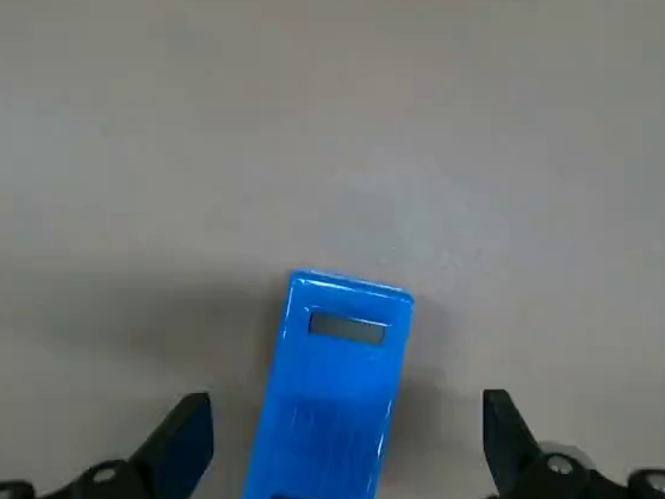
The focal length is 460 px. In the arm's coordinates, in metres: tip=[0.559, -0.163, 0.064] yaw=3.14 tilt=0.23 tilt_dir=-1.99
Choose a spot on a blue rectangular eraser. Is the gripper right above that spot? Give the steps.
Blue rectangular eraser: pixel (334, 392)
Where the gripper would land: (349, 377)
Error right in the image ~ -0.006 m
Error up in the image ~ -0.006 m
Image right, in the arm's axes = (cos(yaw), sin(yaw)) = (cos(3.14), sin(3.14)) = (-1.000, 0.002)
Image up, in the arm's axes = (-sin(yaw), cos(yaw)) = (-0.002, -1.000)
Move = error right * image right + error up * image up = -0.006 * (-1.000, 0.002) + (-0.006) * (-0.002, -1.000) = (0.006, 0.006) m
Target = tip + move = (0.559, -0.163) + (0.006, 0.006) = (0.565, -0.157) m
Distance to move = sqrt(0.006**2 + 0.006**2) = 0.008 m
Lined up (within 0.02 m)? 0.008 < 0.02, so yes
